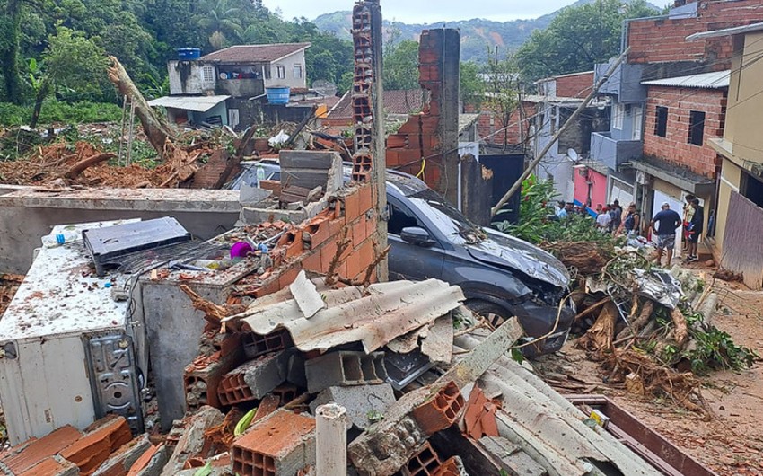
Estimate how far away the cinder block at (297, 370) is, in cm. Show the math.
Endpoints: (296, 351), (296, 386)
Actual size ≈ 18.7 cm
Size in the image = 386 − 351 = 35 px
Focal length ≈ 640 px
Distance from the camera = focal length × actual size ÷ size in the image = 640 × 18.7 ÷ 35 = 341.9 cm
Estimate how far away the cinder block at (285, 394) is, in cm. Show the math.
Endpoints: (275, 400), (297, 387)
Actual size ≈ 13.7 cm
Size in the image = √((297 − 275)² + (400 − 387)²) = 26 px
Distance from the camera = focal length × actual size ÷ size in the image = 640 × 13.7 ÷ 26 = 337.2 cm
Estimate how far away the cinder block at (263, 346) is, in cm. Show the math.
Endpoints: (242, 348), (289, 335)
Actual size ≈ 26.7 cm
Size in the image = √((289 − 242)² + (348 − 335)²) = 49 px
Distance from the camera = focal length × actual size ÷ size in the image = 640 × 26.7 ÷ 49 = 348.7 cm
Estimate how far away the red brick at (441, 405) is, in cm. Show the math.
Endpoints: (419, 427), (461, 394)
Actual size ≈ 23.9 cm
Size in the image = √((461 − 419)² + (427 − 394)²) = 53 px
Distance from the camera = focal length × actual size ÷ size in the image = 640 × 23.9 ÷ 53 = 288.6 cm
